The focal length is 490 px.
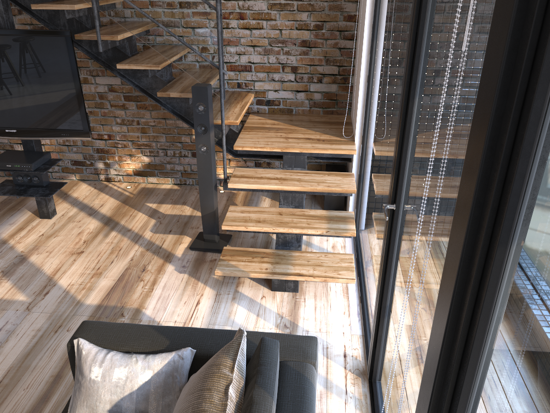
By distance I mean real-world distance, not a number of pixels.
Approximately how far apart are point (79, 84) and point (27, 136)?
0.62 metres

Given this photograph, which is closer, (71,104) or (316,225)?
(316,225)

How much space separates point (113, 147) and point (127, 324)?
294 cm

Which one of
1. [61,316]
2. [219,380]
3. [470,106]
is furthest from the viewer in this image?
[61,316]

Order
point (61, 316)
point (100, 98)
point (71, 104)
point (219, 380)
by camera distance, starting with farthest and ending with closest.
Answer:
point (100, 98), point (71, 104), point (61, 316), point (219, 380)

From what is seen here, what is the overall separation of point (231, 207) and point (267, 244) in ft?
1.51

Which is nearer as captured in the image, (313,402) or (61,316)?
(313,402)

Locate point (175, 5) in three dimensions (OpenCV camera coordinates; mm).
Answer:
(-624, -1262, 3065)

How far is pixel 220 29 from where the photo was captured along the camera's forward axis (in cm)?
306

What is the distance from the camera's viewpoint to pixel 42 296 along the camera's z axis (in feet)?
10.2

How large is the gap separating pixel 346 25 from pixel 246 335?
287cm

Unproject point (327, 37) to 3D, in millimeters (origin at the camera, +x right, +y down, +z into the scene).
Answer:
(431, -1379, 3976)

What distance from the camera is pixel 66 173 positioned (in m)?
4.77

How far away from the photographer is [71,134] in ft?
11.6

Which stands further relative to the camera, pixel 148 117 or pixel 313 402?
pixel 148 117

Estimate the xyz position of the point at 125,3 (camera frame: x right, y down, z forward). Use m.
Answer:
(-0.94, -1.29, 3.09)

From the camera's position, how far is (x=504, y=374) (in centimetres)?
86

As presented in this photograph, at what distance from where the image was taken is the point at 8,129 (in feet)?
11.7

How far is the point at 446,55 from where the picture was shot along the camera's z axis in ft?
4.54

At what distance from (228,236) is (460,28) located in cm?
276

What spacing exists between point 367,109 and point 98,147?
8.54 feet

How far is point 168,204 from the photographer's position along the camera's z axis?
4.33 meters

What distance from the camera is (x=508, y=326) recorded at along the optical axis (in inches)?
33.6
